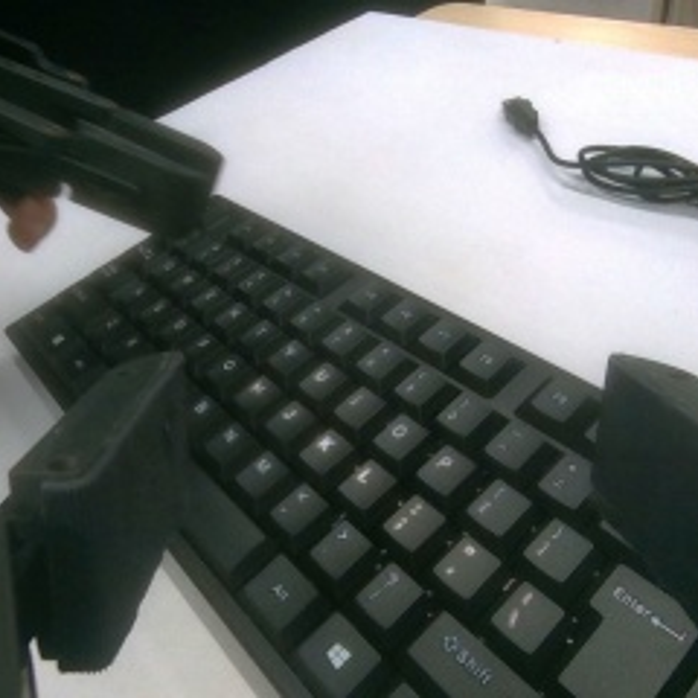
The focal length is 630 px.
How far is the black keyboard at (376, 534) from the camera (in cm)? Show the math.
True size ≈ 12.7 cm
Edges: (241, 638), (581, 379)
Size in the image = √((581 − 241)² + (638 − 379)²) = 427 px
Distance from the camera = focal length × true size ÷ size in the image = 630 × 12.7 ÷ 427 = 18.7 cm
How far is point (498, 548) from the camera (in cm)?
16.7
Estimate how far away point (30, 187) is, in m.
0.19
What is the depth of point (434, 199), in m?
0.33
